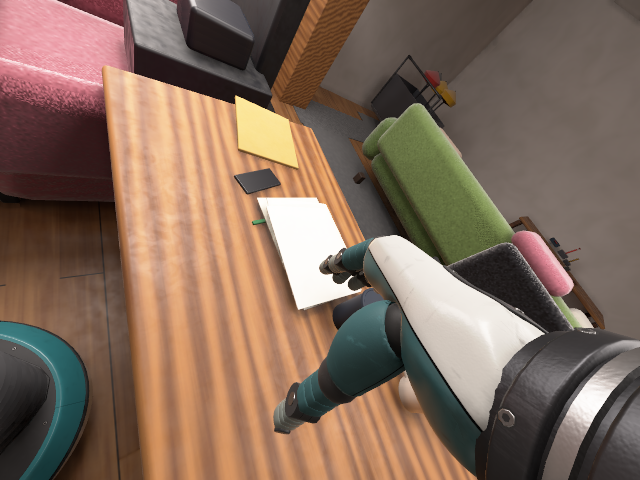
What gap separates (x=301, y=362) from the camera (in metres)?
0.524

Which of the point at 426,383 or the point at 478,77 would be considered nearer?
the point at 426,383

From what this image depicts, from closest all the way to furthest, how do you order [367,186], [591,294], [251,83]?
[251,83], [367,186], [591,294]

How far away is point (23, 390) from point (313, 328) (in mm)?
617

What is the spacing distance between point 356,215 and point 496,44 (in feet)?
13.551

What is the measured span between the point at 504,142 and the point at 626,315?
2.850 metres

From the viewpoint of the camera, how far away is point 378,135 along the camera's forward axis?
2.288m

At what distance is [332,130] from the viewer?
2891mm

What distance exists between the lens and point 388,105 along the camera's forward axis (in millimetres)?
3457

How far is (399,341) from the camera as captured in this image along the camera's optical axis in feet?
0.286

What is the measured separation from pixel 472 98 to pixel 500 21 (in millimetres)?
1004

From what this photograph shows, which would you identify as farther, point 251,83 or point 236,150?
point 251,83

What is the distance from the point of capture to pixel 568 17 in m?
3.157

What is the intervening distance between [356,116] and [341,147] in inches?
47.41

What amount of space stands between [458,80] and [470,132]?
39.28 inches

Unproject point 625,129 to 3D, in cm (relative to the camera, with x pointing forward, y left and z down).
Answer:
(288.0, -381.2, -137.9)

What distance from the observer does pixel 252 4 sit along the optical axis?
3.704 feet

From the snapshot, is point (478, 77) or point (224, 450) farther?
point (478, 77)

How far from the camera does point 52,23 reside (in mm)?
930

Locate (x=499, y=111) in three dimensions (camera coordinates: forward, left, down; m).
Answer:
(3.789, -2.947, -2.110)

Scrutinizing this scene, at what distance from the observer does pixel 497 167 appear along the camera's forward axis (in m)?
3.865

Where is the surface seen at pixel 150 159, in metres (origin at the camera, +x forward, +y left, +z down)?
(0.554, 0.407, -0.193)

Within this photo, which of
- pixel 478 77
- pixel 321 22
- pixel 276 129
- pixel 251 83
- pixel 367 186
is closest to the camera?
pixel 276 129
